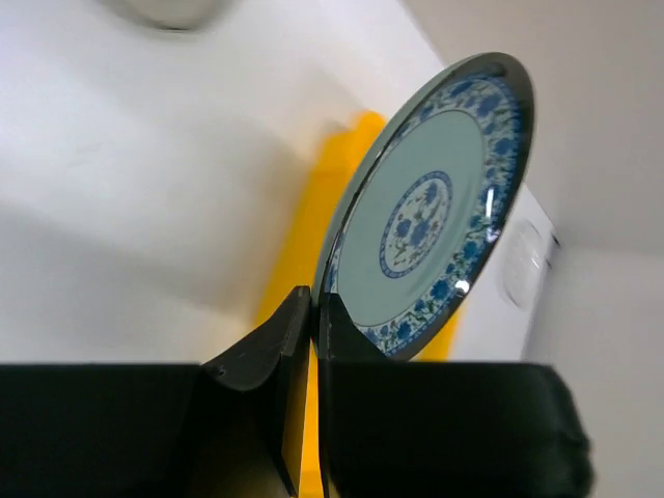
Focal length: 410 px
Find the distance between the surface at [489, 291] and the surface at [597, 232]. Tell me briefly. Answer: roughly 32.1 cm
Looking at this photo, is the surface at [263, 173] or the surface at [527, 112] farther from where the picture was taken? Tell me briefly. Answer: The surface at [263, 173] is more distant.
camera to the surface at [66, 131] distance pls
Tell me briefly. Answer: Maybe 25.1 cm.
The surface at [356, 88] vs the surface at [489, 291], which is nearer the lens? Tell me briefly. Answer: The surface at [356, 88] is closer to the camera.
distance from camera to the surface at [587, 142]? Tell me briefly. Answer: Roughly 56.6 cm from the viewpoint.
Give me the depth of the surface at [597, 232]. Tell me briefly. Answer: Close to 80.1 cm.
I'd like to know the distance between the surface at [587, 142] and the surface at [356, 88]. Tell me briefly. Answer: It comes to 36.6 cm.
